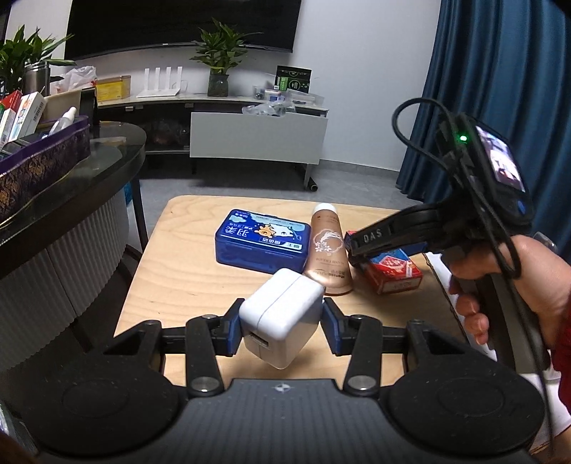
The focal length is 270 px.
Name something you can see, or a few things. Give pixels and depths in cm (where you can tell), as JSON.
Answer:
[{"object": "big dark screen", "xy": [178, 25]}, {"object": "low shelf", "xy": [213, 104], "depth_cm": 107.1}, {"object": "white charger", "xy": [281, 317], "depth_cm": 11.5}, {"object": "table", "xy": [171, 285], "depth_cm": 22.3}, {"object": "long blue curtain", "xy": [500, 89]}, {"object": "white wall", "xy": [357, 71], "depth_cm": 135.8}]

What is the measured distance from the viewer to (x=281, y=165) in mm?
1663

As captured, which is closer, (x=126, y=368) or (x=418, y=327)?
(x=126, y=368)

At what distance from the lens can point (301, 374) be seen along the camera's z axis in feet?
0.570

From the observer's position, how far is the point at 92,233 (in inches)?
13.29

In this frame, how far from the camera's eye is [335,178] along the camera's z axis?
65.23 inches

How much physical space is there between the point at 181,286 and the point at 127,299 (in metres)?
0.052

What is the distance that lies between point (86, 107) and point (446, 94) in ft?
5.668

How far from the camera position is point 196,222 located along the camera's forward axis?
0.313 meters

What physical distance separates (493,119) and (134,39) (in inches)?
77.22

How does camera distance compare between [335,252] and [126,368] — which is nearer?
[126,368]

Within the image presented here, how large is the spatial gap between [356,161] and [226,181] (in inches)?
37.18

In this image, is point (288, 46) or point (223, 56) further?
point (288, 46)

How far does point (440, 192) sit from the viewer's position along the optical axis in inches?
54.70

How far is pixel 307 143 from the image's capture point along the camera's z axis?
1.163m

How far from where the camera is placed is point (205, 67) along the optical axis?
1219 mm

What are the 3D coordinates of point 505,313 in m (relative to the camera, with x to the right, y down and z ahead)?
(0.153, 0.047, 0.134)

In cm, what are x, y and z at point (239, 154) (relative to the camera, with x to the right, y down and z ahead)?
(-20.2, -40.8, 113.6)
